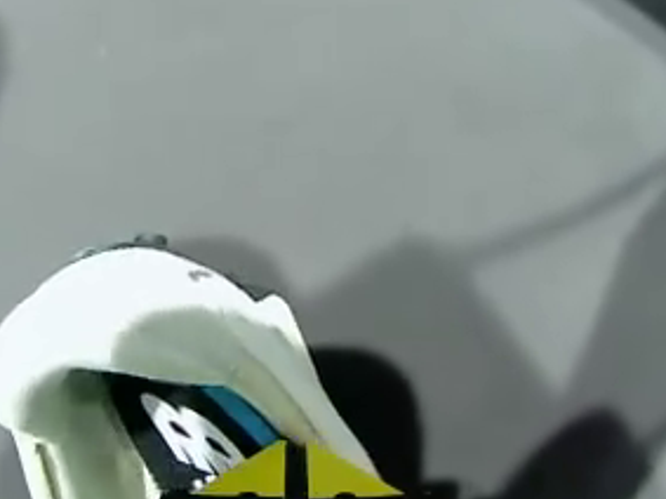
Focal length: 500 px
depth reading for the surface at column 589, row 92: 246 millimetres
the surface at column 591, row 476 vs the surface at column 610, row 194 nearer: The surface at column 591, row 476
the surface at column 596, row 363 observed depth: 208 millimetres
